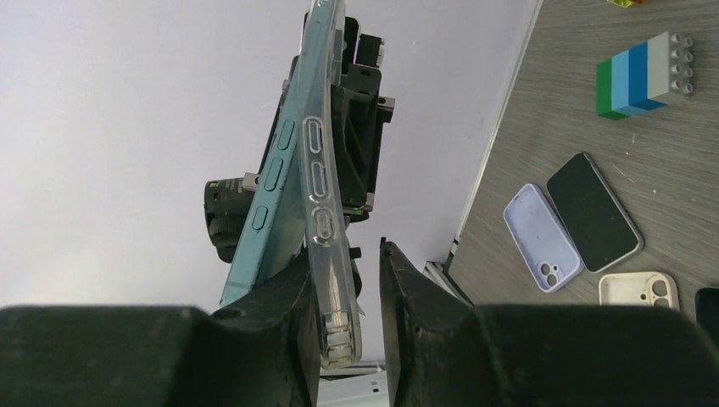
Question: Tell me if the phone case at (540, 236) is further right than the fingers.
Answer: yep

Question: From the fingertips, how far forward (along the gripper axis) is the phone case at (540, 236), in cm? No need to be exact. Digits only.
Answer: 21

